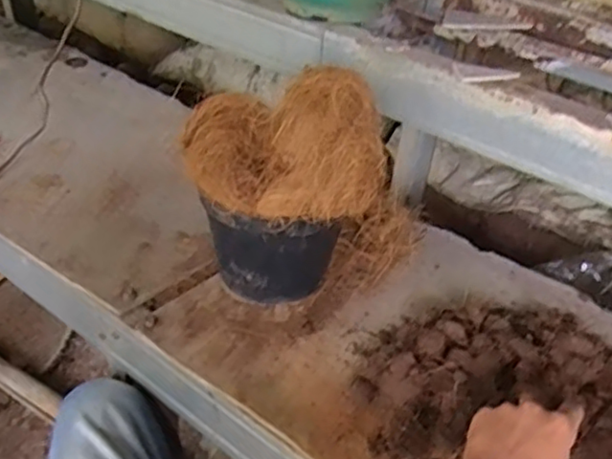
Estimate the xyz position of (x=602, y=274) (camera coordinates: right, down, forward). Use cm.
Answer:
(50.4, 7.7, 109.9)

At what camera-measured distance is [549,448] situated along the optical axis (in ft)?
1.562

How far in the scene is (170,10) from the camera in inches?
37.07

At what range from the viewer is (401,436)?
58.0cm

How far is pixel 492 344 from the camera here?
645 millimetres

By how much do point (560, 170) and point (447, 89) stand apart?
144 millimetres

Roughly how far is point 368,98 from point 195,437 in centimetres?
82.0

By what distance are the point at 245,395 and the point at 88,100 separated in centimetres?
68.8

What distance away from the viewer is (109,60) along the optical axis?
1.891 meters

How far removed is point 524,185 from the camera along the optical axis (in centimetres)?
122.0

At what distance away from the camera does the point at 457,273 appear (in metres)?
0.806

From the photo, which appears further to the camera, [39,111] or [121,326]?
[39,111]

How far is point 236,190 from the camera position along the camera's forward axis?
627 mm

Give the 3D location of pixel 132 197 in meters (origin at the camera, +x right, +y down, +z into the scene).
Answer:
(-0.233, -0.043, 0.884)

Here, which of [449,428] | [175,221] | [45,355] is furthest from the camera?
[45,355]

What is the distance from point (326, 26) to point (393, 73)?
4.20 inches

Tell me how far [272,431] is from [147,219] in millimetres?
366

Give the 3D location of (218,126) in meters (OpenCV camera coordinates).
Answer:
(-0.088, -0.104, 0.667)

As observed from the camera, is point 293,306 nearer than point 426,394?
No

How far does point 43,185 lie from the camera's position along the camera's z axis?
88.9 centimetres

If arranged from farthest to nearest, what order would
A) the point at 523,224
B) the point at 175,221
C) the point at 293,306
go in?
the point at 523,224
the point at 175,221
the point at 293,306

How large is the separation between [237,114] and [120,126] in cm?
43.0
